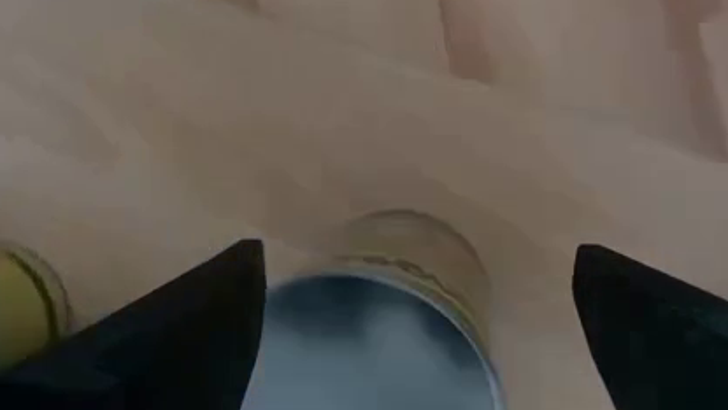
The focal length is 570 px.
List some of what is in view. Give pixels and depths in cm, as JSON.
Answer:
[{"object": "can", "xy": [369, 382], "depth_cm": 11.5}]

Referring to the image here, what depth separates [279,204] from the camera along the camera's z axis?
0.715ft

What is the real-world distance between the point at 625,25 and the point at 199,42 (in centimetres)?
24.5

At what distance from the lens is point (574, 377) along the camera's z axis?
0.21 m

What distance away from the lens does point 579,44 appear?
1.078 ft

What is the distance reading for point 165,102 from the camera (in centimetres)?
22.2

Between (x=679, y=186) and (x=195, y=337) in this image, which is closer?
(x=195, y=337)

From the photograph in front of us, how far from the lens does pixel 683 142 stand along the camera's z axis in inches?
12.77

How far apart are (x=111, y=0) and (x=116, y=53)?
0.02 m

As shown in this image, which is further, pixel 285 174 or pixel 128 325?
pixel 285 174

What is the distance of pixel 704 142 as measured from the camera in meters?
0.32

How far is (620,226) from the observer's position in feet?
0.65

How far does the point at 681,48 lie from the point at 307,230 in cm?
25.1

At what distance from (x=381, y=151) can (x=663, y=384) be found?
14.2 cm

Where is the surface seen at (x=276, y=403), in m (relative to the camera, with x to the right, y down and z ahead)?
(-0.018, 0.040, 0.118)

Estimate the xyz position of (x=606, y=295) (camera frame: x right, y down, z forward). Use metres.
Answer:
(0.041, 0.015, 0.095)

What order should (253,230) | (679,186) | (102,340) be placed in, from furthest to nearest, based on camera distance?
(253,230), (679,186), (102,340)

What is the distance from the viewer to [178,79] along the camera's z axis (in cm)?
22.0
